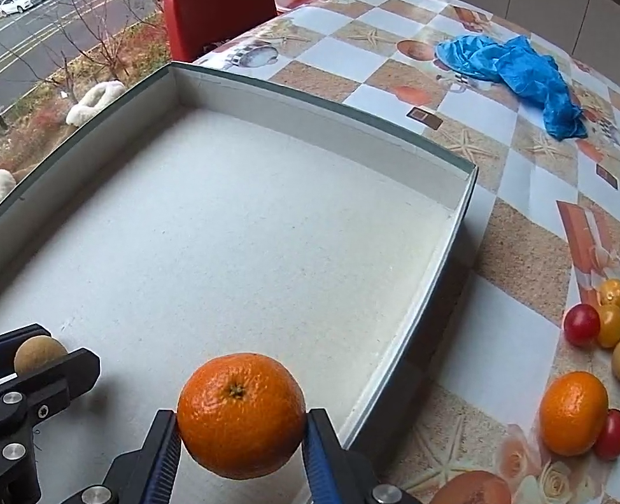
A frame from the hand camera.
How far is the point at column 487, row 440 from me, looking through this camera? Give it in cm.

approx. 14.7 centimetres

What's the range from the camera to the orange at column 242, row 413? Give it in cm.

approx. 9.6 centimetres

By how much does the camera's distance to the point at column 523, row 104 exceed its distance to the point at column 21, row 266? Give it in cm.

approx. 13.3 centimetres

Estimate the distance that separates the orange at column 242, row 413 and the point at column 523, row 104. Give it in cm.

approx. 36.3 centimetres

Relative to the camera, is the point at column 38, row 60 nearer than the point at column 226, row 102?

no

How far is the point at column 149, row 218 away from the point at column 38, row 60? Give it in cm.

approx. 304.2 centimetres

